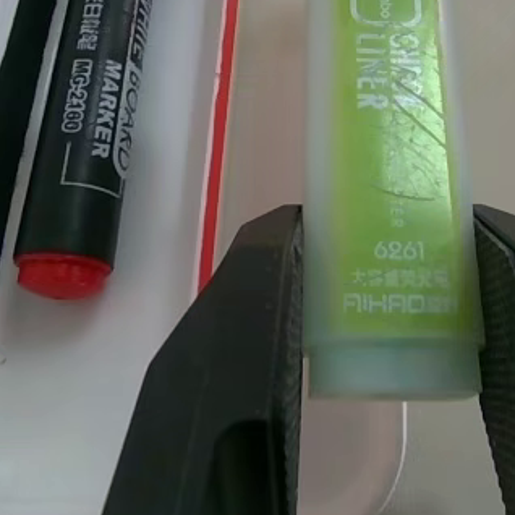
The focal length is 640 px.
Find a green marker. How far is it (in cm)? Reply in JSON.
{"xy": [392, 298], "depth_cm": 8.4}
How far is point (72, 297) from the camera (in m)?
0.13
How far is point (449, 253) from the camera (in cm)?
8.6
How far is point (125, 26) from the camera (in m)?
0.14
